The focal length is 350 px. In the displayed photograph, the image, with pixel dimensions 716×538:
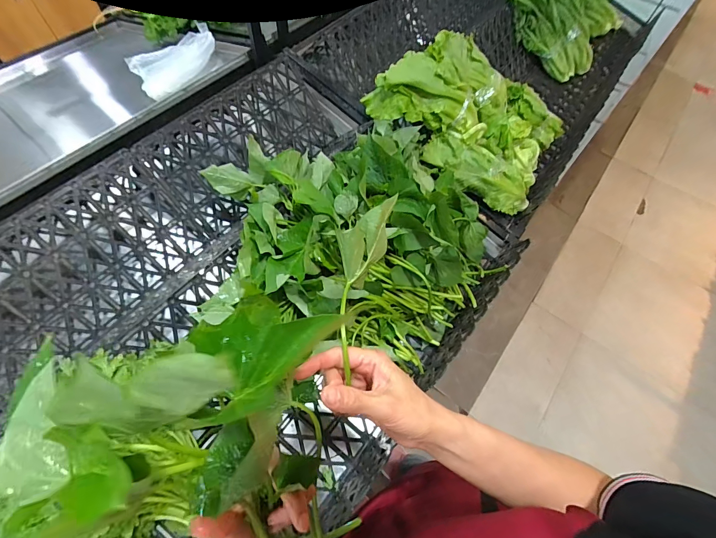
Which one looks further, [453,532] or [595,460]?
[595,460]

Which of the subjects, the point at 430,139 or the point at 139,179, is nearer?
the point at 139,179

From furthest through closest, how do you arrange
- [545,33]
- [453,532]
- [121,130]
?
[545,33]
[121,130]
[453,532]

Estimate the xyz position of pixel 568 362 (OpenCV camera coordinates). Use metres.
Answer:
(0.892, 0.396, 1.501)

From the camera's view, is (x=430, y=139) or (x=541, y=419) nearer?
(x=430, y=139)

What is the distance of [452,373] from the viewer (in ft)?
4.710

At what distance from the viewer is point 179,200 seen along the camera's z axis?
62.3 centimetres

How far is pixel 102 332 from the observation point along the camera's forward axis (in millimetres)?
557

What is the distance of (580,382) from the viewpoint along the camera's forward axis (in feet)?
4.844

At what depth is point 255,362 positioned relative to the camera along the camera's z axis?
0.219 m

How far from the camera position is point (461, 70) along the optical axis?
0.780 m

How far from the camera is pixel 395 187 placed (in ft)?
1.810

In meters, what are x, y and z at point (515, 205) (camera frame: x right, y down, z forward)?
(0.356, -0.144, 0.798)

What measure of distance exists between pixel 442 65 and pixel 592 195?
1.786m

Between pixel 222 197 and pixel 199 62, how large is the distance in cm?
41.8

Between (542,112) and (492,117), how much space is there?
0.521ft

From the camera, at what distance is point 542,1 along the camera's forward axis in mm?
1028

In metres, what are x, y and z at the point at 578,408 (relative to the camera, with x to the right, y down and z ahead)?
(0.910, 0.574, 1.461)

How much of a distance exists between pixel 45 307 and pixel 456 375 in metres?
1.305

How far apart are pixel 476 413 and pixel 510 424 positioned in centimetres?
15.6

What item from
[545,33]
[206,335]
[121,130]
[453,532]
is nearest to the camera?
[206,335]

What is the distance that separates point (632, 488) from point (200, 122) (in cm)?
76.6

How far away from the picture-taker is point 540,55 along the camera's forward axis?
109.7 cm
